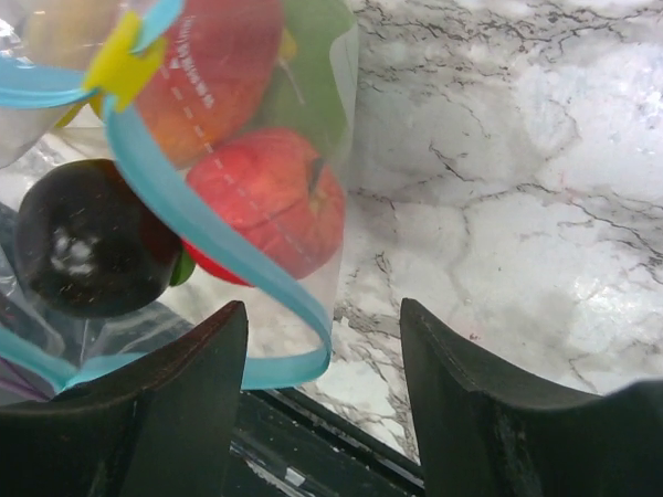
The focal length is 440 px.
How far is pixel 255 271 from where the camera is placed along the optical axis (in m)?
0.119

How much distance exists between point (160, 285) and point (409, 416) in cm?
18.7

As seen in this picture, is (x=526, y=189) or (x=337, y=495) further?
(x=337, y=495)

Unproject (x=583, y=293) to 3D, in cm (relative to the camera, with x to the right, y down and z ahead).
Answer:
(13.0, 2.3, 21.9)

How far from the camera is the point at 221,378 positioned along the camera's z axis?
0.113 meters

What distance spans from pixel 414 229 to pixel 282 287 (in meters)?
0.140

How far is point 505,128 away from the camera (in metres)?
0.214

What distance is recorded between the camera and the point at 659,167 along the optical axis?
0.191m

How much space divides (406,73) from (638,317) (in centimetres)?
17.1

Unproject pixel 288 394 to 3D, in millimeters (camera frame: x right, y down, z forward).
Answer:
(-32, 111, 328)

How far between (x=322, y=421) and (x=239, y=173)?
0.760 ft

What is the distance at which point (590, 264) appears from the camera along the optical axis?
0.702 ft

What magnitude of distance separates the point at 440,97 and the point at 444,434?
183 mm

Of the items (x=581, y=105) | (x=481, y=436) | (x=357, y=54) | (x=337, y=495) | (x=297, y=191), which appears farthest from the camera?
(x=337, y=495)

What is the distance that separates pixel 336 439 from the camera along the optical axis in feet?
1.049

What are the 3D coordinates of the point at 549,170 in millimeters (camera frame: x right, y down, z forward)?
(108, -38, 211)

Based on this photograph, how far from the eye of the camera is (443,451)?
0.281 feet

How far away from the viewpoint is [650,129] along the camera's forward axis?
0.620 feet

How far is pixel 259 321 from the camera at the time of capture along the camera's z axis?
31.8 cm

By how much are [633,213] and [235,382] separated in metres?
0.194

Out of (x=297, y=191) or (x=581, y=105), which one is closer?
(x=297, y=191)

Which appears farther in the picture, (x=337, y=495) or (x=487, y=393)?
(x=337, y=495)

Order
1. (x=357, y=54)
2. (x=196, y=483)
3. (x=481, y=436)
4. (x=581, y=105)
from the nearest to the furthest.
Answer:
(x=481, y=436), (x=196, y=483), (x=581, y=105), (x=357, y=54)
